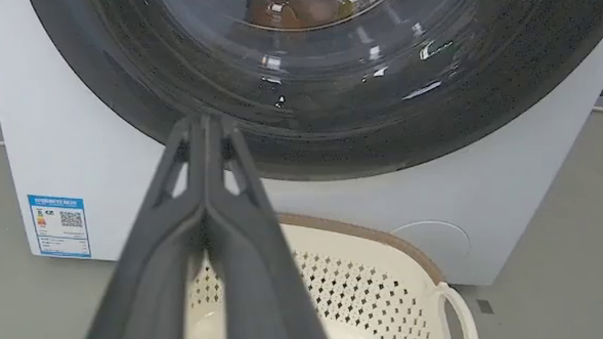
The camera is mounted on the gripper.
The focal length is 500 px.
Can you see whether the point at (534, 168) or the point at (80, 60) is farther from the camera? point at (534, 168)
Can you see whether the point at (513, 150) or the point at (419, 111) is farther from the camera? point at (513, 150)
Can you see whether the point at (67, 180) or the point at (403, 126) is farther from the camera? point at (67, 180)
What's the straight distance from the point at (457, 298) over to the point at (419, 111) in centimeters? 18.6
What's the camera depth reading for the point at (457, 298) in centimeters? 52.7
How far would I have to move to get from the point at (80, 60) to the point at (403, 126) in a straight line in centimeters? 30.2
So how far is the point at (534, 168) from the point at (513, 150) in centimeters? 4.0
